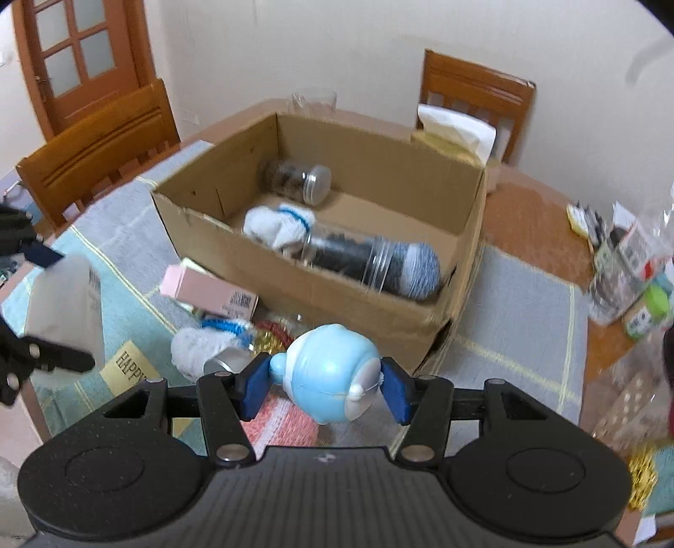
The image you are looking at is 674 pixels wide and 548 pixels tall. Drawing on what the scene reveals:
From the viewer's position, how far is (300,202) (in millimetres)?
398

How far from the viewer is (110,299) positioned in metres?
0.305

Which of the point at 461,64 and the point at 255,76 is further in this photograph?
the point at 255,76

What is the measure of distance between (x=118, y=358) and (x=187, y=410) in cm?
24.5

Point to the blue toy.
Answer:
[331,371]

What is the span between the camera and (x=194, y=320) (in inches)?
11.58

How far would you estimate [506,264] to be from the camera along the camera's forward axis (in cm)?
34.7

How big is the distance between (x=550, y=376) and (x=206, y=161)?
0.432 metres

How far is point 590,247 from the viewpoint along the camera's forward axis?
37.8 centimetres

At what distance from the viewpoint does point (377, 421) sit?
23.8 centimetres

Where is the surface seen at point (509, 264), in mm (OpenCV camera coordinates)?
(230, -30, 346)

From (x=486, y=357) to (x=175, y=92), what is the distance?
6.972 ft

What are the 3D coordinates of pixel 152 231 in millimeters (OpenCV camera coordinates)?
(-235, -77, 370)

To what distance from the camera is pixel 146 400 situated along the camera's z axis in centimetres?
7.8

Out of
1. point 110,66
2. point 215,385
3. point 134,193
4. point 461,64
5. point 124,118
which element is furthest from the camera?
point 110,66

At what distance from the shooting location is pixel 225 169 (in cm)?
33.9

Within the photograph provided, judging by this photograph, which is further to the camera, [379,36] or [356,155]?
[379,36]

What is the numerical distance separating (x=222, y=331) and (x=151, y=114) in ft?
1.978
